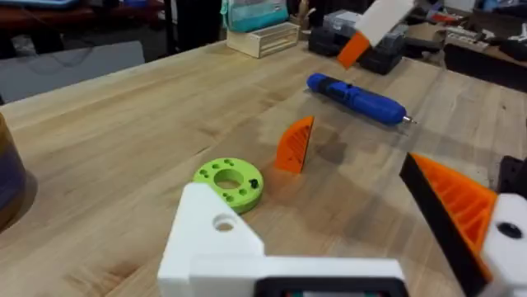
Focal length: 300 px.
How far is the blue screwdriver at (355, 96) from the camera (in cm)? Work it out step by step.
Actual size ≈ 22.8 cm
Opposite edges: (310, 76), (414, 123)
Apparent size = √((414 − 310)² + (123 − 76)²) = 114 px
Distance = focal length × actual size / apparent size = 300 × 22.8 / 114 = 60.0 cm
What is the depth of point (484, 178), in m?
0.472
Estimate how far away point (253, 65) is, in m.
0.732
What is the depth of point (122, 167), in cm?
40.9
